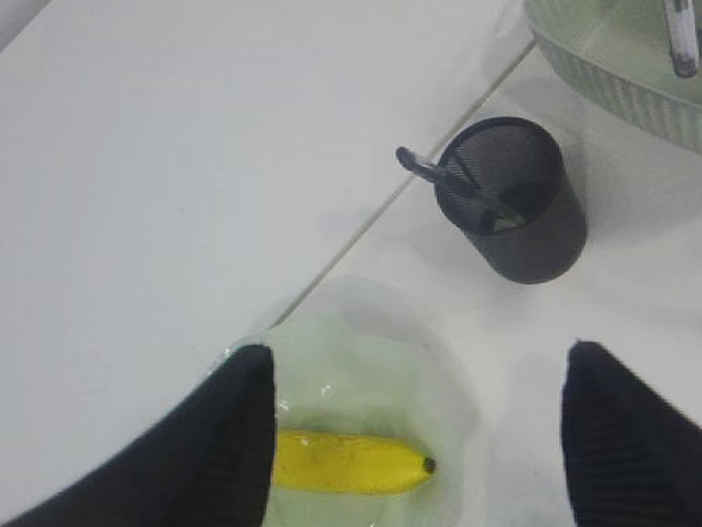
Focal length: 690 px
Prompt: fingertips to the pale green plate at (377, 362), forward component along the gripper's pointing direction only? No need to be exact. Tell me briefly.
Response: About 31 cm, forward only.

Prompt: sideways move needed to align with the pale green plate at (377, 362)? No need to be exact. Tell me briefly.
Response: Should be 2 cm to the left.

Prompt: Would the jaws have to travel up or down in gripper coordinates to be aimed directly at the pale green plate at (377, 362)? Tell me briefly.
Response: Move down.

